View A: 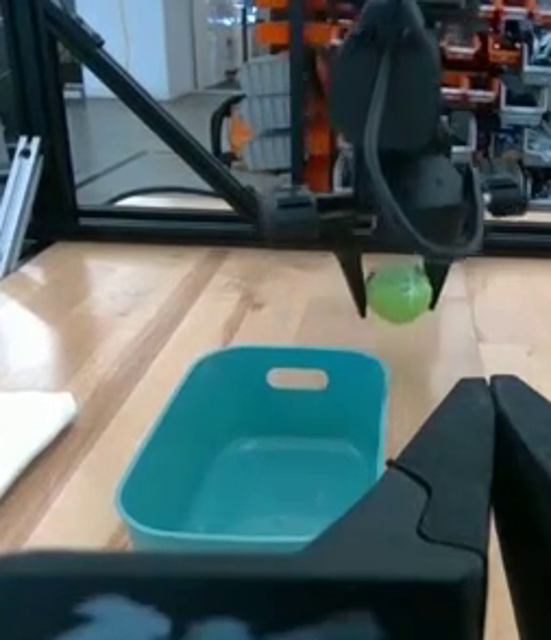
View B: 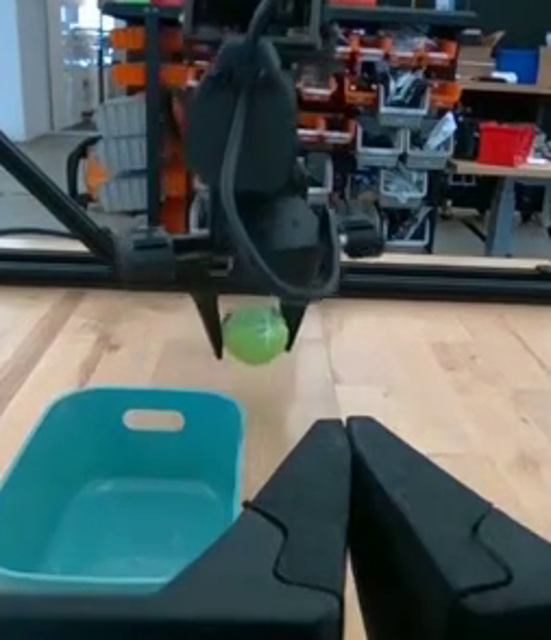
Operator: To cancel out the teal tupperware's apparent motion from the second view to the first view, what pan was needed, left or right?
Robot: right
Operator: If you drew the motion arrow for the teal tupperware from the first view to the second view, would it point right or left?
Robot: left
